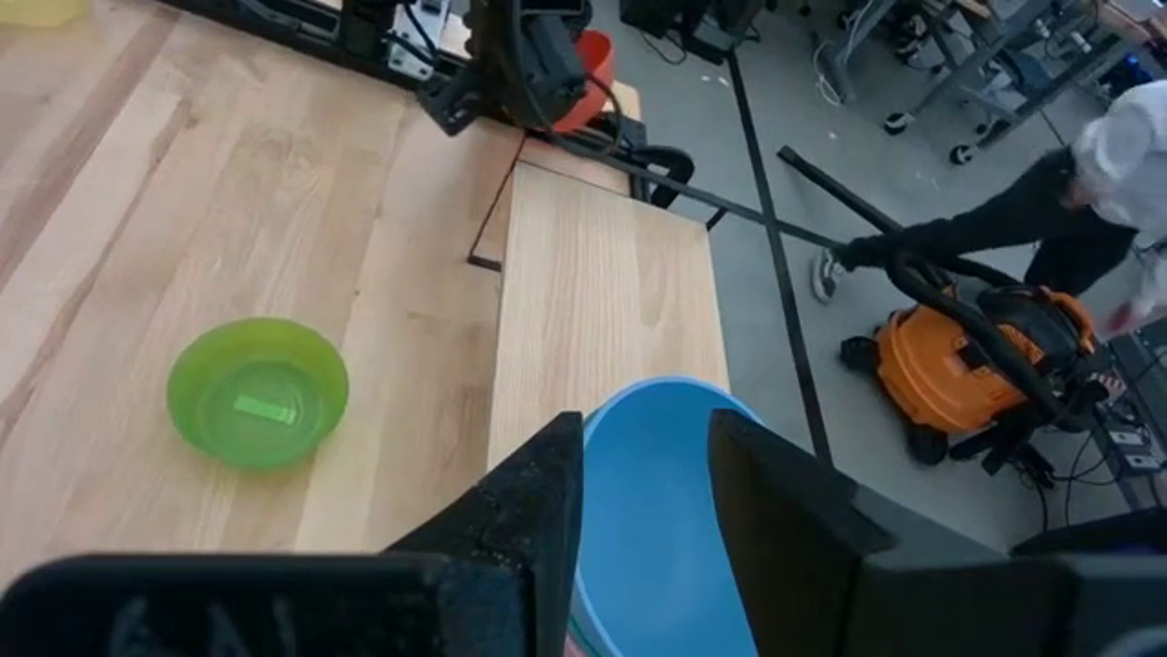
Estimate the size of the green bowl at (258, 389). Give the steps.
Actual span ≈ 11.3 cm
Opposite edges: (258, 318), (258, 468)
Apparent span = 468 - 318 = 150 px
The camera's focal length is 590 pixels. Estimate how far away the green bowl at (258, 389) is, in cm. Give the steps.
Distance from the camera = focal length * actual span / apparent span = 590 * 11.3 / 150 = 44.4 cm
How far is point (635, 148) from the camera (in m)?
0.797
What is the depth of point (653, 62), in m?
2.721
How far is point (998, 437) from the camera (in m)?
2.087
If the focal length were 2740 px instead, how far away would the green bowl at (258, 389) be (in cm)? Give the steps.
Distance from the camera = focal length * actual span / apparent span = 2740 * 11.3 / 150 = 206.4 cm
